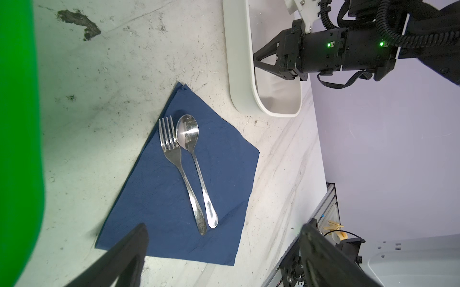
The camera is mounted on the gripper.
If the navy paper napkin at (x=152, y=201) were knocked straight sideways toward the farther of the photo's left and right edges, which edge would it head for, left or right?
Right.
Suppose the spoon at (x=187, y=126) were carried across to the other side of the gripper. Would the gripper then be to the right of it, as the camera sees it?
No.
